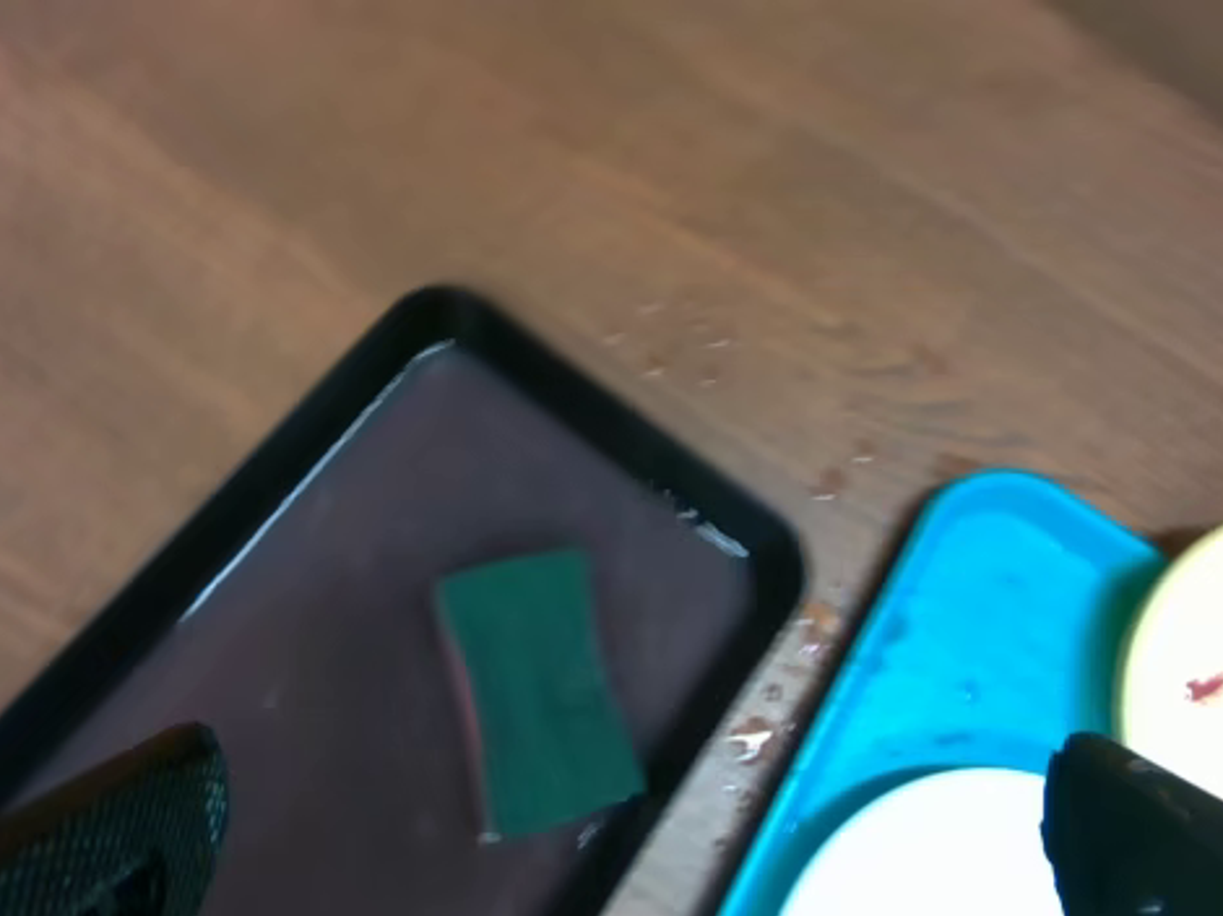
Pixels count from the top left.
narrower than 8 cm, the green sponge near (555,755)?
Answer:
Yes
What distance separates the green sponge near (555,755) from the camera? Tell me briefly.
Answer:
Somewhere near 28.7 cm.
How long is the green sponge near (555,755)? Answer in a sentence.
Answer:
I'd say 9.0 cm.
